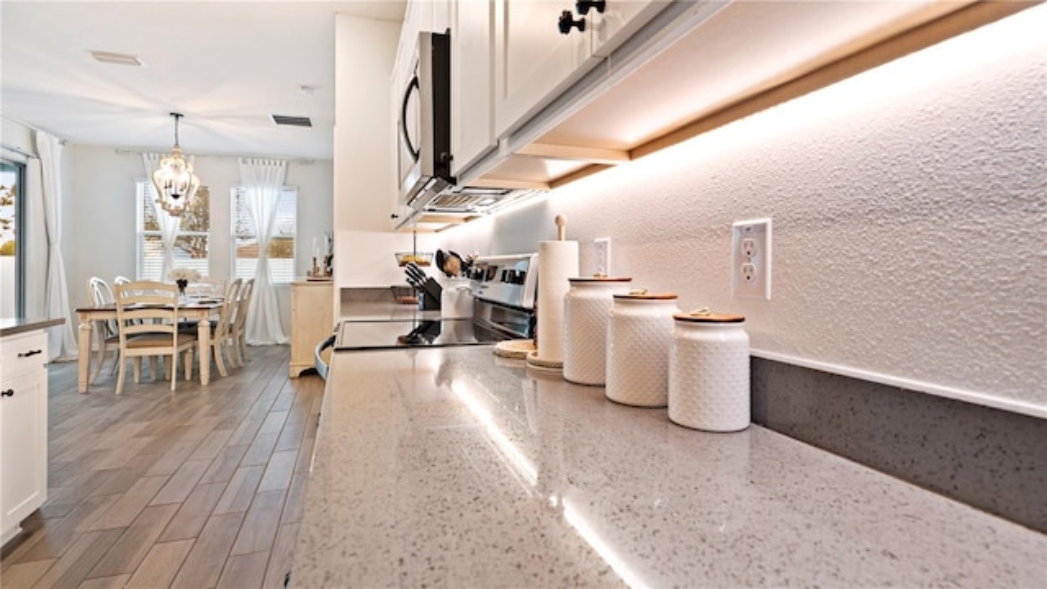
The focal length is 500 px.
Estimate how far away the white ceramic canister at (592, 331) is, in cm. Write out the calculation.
Edge pixels: (601, 277), (573, 383)
Real span ≈ 19.5 cm
Span in the image = √((601 - 573)² + (383 - 277)²) = 110 px
Depth = focal length × real span / span in the image = 500 × 19.5 / 110 = 88.6 cm
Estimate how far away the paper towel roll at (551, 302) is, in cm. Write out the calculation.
Edge pixels: (559, 240), (555, 365)
Real span ≈ 26.4 cm
Span in the image = √((559 - 555)² + (365 - 240)²) = 125 px
Depth = focal length × real span / span in the image = 500 × 26.4 / 125 = 105.6 cm
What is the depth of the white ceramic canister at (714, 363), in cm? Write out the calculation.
Edge pixels: (709, 310), (709, 432)
Real span ≈ 16.1 cm
Span in the image = 432 - 310 = 122 px
Depth = focal length × real span / span in the image = 500 × 16.1 / 122 = 66.0 cm
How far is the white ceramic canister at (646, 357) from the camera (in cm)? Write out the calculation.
Edge pixels: (646, 292), (632, 406)
Real span ≈ 17.7 cm
Span in the image = √((646 - 632)² + (406 - 292)²) = 115 px
Depth = focal length × real span / span in the image = 500 × 17.7 / 115 = 77.0 cm
